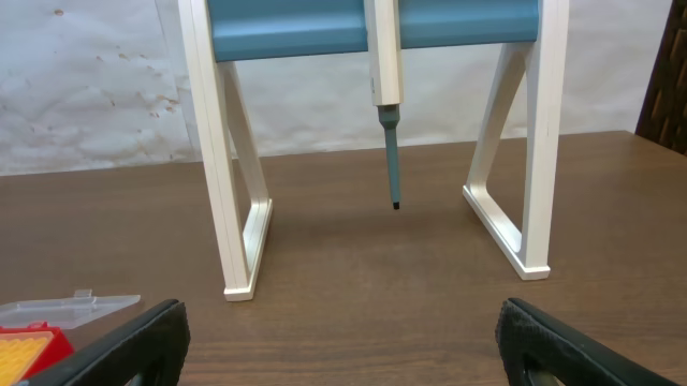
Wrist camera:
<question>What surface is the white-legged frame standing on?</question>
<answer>A brown wooden tabletop</answer>
<question>How much distance separates the camera from the spot at pixel (517, 371)? No need to be exact. Tell me briefly.</question>
<answer>The spot at pixel (517, 371) sits about 84 mm away.</answer>
<question>Does the camera see the spot at pixel (438, 341) from a shorter distance than the spot at pixel (165, 269)?</question>
<answer>yes</answer>
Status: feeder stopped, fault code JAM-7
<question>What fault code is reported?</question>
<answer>The reported fault code is JAM-7.</answer>
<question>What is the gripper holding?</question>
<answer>Nothing</answer>
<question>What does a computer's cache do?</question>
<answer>It keeps frequently used data close at hand so it can be accessed faster.</answer>
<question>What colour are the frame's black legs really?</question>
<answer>White</answer>
